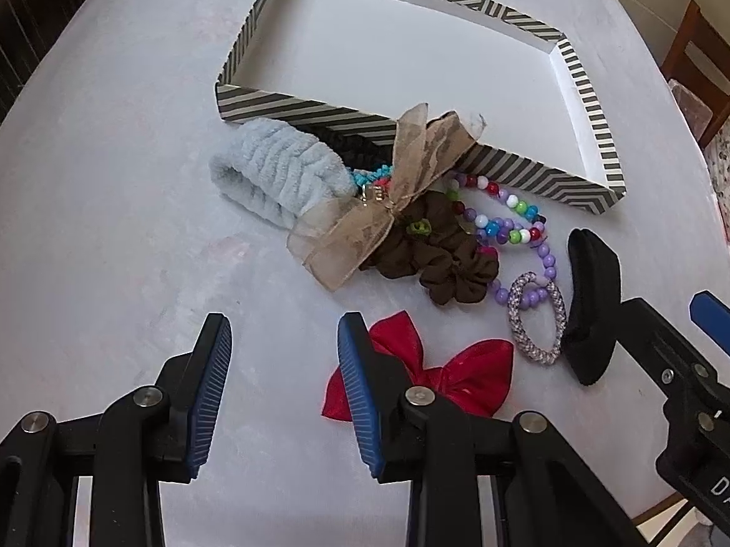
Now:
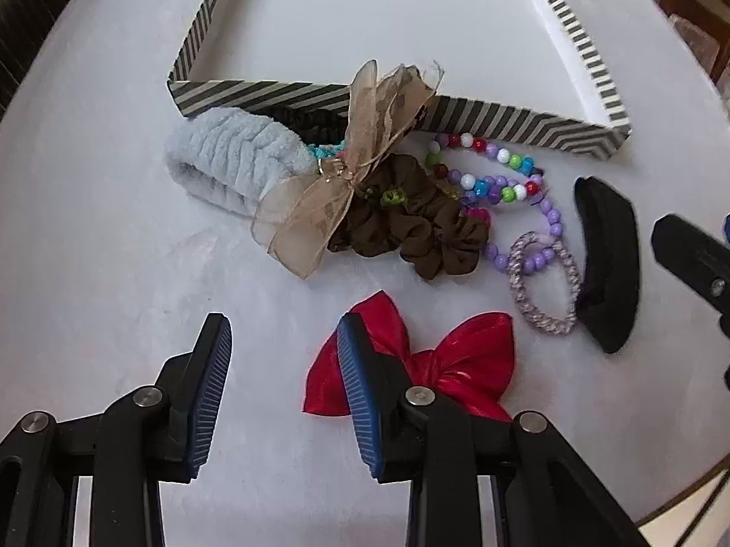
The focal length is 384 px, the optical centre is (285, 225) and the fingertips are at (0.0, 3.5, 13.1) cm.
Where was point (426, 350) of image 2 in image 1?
[437, 367]
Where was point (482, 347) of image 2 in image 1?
[485, 369]
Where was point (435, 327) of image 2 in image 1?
[443, 347]
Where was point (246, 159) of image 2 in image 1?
[293, 174]
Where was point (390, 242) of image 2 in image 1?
[412, 268]
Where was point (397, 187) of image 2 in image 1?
[425, 219]
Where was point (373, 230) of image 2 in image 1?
[401, 255]
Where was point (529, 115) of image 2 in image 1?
[541, 168]
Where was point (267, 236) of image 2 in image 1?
[304, 249]
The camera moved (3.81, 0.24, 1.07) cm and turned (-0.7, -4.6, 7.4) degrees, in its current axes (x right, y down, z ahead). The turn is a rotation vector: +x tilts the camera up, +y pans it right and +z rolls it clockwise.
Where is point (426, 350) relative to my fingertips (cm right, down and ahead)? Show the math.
In image 1: (437, 367)
Lens distortion: too large to triangulate
Estimated depth ≈ 16.8 cm
Right of the camera ≈ 6.7 cm
Down from the camera ≈ 6.0 cm
Offset = (right, down, depth) - fingertips = (6.7, 6.0, 16.8) - (0.0, 3.5, 13.1) = (6.7, 2.5, 3.7) cm
Between the fingers? no
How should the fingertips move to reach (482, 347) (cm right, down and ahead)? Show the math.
In image 1: (485, 369)
Lens distortion: too large to triangulate
Estimated depth ≈ 15.5 cm
Right of the camera ≈ 9.1 cm
Down from the camera ≈ 5.7 cm
Offset = (right, down, depth) - fingertips = (9.1, 5.7, 15.5) - (0.0, 3.5, 13.1) = (9.1, 2.2, 2.4) cm
Between the fingers? no
